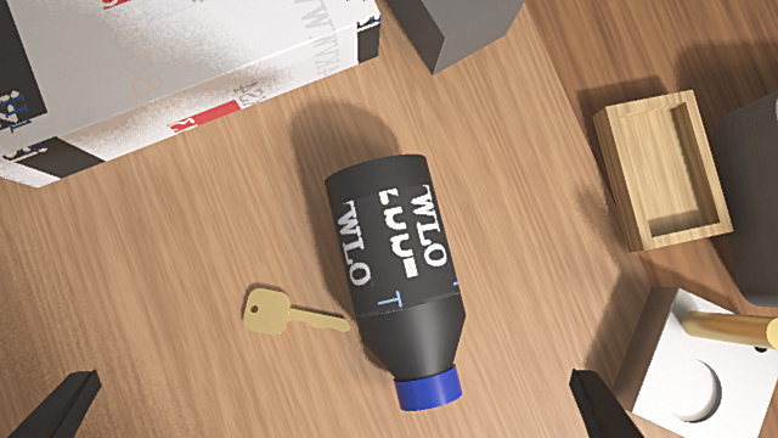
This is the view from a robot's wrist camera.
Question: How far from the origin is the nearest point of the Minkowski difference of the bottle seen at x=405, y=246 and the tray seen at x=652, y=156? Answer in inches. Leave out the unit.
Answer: 3.9

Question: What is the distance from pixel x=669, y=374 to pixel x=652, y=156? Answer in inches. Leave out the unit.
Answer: 4.5

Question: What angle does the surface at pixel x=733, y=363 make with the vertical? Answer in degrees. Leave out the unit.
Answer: 90

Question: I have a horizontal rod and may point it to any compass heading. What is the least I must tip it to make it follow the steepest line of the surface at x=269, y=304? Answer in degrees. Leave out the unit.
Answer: 0

